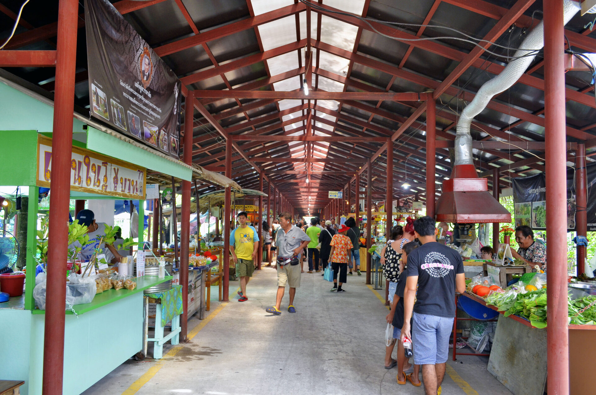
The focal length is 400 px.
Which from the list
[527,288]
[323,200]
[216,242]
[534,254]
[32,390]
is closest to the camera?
[32,390]

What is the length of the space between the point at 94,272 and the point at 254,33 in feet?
13.8

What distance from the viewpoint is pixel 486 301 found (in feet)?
15.1

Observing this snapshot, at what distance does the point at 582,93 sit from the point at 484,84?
1814mm

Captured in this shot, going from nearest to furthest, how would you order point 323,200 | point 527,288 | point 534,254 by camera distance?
1. point 527,288
2. point 534,254
3. point 323,200

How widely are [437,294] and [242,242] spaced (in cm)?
519

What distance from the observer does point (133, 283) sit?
14.9ft

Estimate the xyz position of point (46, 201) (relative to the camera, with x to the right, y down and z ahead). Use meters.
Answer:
(-5.68, 0.09, 8.95)

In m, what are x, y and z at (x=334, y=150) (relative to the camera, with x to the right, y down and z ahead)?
(1.41, -1.80, 15.27)

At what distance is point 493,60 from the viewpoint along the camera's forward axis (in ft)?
18.7

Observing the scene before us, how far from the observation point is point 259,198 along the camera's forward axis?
1544 centimetres

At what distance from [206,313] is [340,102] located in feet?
18.6

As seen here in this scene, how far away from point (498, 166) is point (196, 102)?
926 centimetres

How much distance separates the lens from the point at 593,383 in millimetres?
3588

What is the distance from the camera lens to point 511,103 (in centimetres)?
720

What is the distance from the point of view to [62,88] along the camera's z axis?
2.99 meters

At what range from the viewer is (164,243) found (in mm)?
16250

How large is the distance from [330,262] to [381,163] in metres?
7.47

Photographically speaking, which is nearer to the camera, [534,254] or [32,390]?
[32,390]

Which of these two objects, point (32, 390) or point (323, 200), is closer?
point (32, 390)

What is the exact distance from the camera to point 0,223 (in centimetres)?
746

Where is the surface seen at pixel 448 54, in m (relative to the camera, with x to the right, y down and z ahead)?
(2.14, -2.04, 5.62)

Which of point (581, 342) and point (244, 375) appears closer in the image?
point (581, 342)
